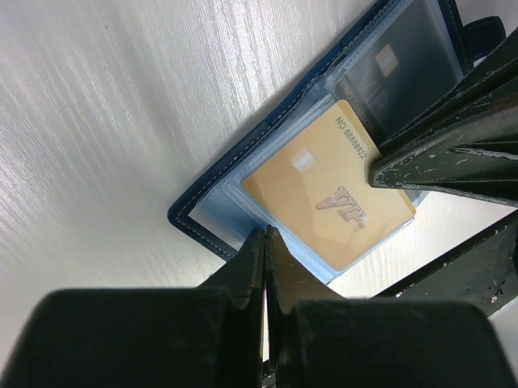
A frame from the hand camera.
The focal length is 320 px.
| the gold card horizontal side vs hand | right |
| fingertip-to-card holder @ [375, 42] lateral offset (millimetres; positive means right) | 44 |
| fingertip plane to the gold card (millimetres) | 13 |
| fingertips to the card holder along approach axis (millimetres) | 49 |
